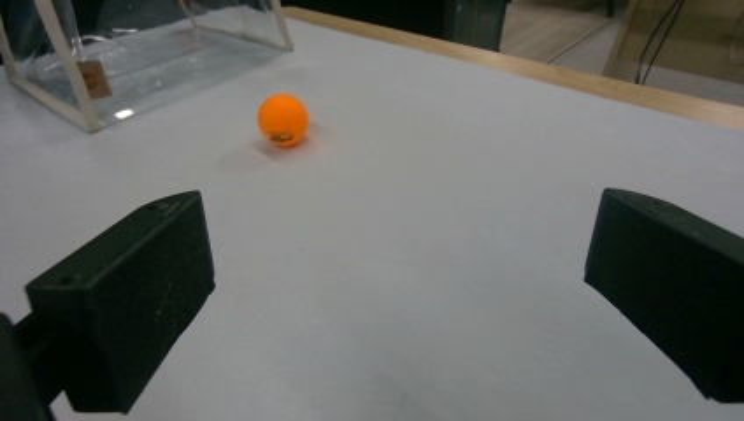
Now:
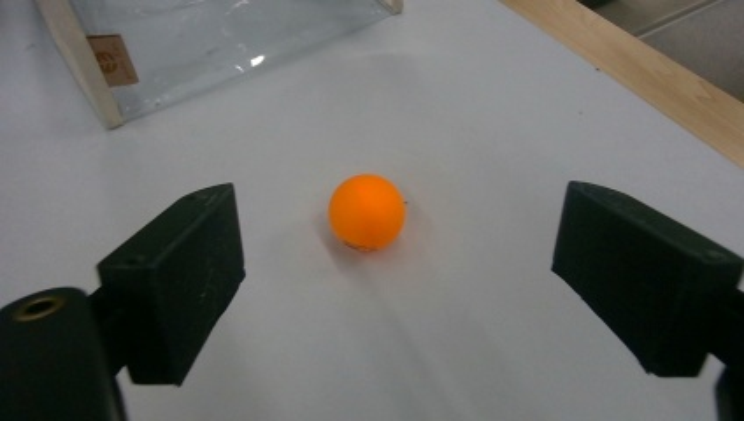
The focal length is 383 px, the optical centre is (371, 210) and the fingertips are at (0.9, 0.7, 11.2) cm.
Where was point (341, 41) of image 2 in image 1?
[255, 69]
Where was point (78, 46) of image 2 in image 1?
[71, 69]
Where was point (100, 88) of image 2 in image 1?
[85, 100]
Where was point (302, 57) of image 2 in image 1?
[229, 77]
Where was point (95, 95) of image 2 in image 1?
[80, 107]
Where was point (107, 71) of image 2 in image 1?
[90, 87]
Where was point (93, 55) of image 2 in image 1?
[81, 75]
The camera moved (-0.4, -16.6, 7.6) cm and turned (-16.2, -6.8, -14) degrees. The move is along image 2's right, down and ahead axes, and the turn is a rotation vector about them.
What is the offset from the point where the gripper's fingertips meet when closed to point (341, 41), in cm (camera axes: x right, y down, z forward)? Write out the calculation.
In image 1: (255, 69)
Lens distortion: small
With the camera's turn undone = (255, 69) rotated by (16.2, 6.8, 14) degrees = (344, -89)
Parallax in y = -89 - 41 = -130 px
Pixels from centre = -89 - 210 = -299 px
Depth = (focal length * move down - pixels from centre * move ahead) / parallax = (383 * (-16.6) - (-299) * 7.6) / (-130) = (-6357.8 - (-2272.4)) / (-130) = -4085.4 / (-130) = 31.4 cm
Right of the camera = (x - centre x) * depth / focal length = (341 - 371) * 31.4 / 383 = -2.5 cm
Down from the camera = (y - centre y) * depth / focal length = (41 - 210) * 31.4 / 383 = -13.9 cm
From the fingertips = (right, down, depth) - fingertips = (-2.5, -13.9, 31.4) - (0.9, 0.7, 11.2) = (-3.4, -14.6, 20.2) cm
If I closed now, would that point be between the fingertips? no
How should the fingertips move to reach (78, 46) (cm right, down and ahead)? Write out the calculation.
In image 1: (71, 69)
Lens distortion: small
With the camera's turn undone = (71, 69) rotated by (16.2, 6.8, 14) degrees = (151, -128)
Parallax in y = -128 - 46 = -174 px
Pixels from centre = -128 - 210 = -338 px
Depth = (focal length * move down - pixels from centre * move ahead) / parallax = (383 * (-16.6) - (-338) * 7.6) / (-174) = (-6357.8 - (-2568.8)) / (-174) = -3789 / (-174) = 21.8 cm
Right of the camera: about -16.9 cm
Down from the camera: about -9.4 cm
From the fingertips = (right, down, depth) - fingertips = (-16.9, -9.4, 21.8) - (0.9, 0.7, 11.2) = (-17.8, -10.1, 10.6) cm
If I closed now, would that point be between the fingertips? no
